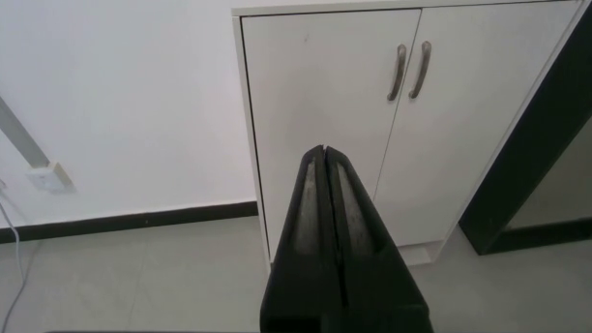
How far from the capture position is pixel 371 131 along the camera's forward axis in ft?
1.61

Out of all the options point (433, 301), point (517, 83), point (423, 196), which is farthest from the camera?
point (433, 301)

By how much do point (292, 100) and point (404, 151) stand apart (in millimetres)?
227

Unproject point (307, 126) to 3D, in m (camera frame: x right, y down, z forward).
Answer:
(0.016, -0.058, 0.460)

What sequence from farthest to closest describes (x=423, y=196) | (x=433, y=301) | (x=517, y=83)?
(x=433, y=301) > (x=423, y=196) > (x=517, y=83)

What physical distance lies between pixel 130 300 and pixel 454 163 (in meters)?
0.81

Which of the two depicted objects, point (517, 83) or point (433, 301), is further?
point (433, 301)

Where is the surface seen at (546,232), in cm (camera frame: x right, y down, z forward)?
(68.2, 18.1, 84.9)

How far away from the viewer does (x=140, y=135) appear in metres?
0.72

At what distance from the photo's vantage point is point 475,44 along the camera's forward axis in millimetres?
416

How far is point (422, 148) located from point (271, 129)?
264mm

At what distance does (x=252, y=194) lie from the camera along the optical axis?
0.90 metres

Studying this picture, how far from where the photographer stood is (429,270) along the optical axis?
84.4 centimetres

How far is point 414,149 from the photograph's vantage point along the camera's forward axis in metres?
0.54

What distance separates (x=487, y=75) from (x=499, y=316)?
24.83 inches

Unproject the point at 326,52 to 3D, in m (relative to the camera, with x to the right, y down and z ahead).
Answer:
(0.037, -0.138, 0.387)

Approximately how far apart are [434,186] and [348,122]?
264 millimetres

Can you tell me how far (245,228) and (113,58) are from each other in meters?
0.54

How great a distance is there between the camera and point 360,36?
0.38m

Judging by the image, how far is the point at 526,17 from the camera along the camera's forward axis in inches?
15.80

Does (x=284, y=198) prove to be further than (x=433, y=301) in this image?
No

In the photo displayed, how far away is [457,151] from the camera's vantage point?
1.823 ft
